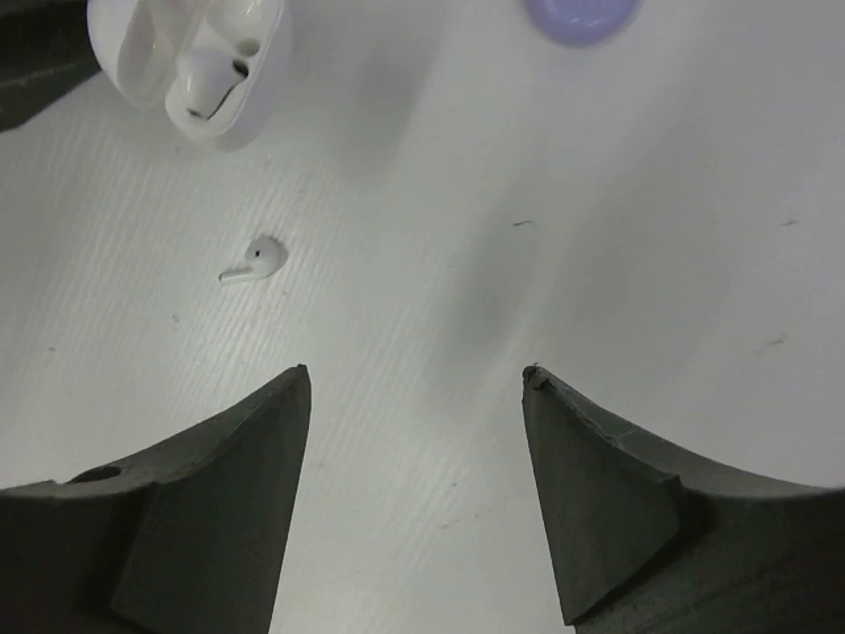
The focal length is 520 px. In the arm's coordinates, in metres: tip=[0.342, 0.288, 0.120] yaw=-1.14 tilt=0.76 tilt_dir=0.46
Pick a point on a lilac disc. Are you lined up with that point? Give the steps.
Lilac disc: at (576, 23)
Where the gripper would land if lowered straight down: (423, 325)
Offset right in the picture ~ 0.064 m
Offset up in the picture ~ 0.129 m
Picture right, in the arm's axes = (cos(yaw), sin(yaw)) = (cos(-1.14), sin(-1.14)) = (0.418, -0.909)
Picture up, in the arm's axes = (-sin(yaw), cos(yaw)) = (0.909, 0.418)
Move = offset right * picture right + offset up * picture up = 0.064 * (0.418, -0.909) + 0.129 * (0.909, 0.418) = (0.144, -0.004) m
New position = tip + move = (0.342, 0.288) + (0.144, -0.004) = (0.486, 0.284) m
Distance to move = sqrt(0.144**2 + (-0.004)**2) = 0.144 m
Lined up (within 0.02 m)? 0.144 >= 0.02, so no
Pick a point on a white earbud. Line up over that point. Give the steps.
White earbud: at (266, 254)
Where the gripper would land if lowered straight down: (423, 325)
Offset right in the picture ~ -0.075 m
Offset up in the picture ~ 0.034 m
Picture right, in the arm's axes = (cos(yaw), sin(yaw)) = (cos(-1.14), sin(-1.14)) = (0.418, -0.909)
Picture up, in the arm's axes = (-sin(yaw), cos(yaw)) = (0.909, 0.418)
Move = offset right * picture right + offset up * picture up = -0.075 * (0.418, -0.909) + 0.034 * (0.909, 0.418) = (0.000, 0.082) m
New position = tip + move = (0.342, 0.288) + (0.000, 0.082) = (0.342, 0.370) m
Distance to move = sqrt(0.000**2 + 0.082**2) = 0.082 m
Lined up before moving (within 0.02 m)? 0.082 >= 0.02, so no
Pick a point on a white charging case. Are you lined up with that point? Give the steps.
White charging case: at (209, 58)
Where the gripper would land if lowered straight down: (423, 325)
Offset right in the picture ~ -0.051 m
Offset up in the picture ~ 0.084 m
Picture right, in the arm's axes = (cos(yaw), sin(yaw)) = (cos(-1.14), sin(-1.14)) = (0.418, -0.909)
Picture up, in the arm's axes = (-sin(yaw), cos(yaw)) = (0.909, 0.418)
Move = offset right * picture right + offset up * picture up = -0.051 * (0.418, -0.909) + 0.084 * (0.909, 0.418) = (0.055, 0.081) m
New position = tip + move = (0.342, 0.288) + (0.055, 0.081) = (0.397, 0.369) m
Distance to move = sqrt(0.055**2 + 0.081**2) = 0.098 m
Lined up (within 0.02 m)? 0.098 >= 0.02, so no
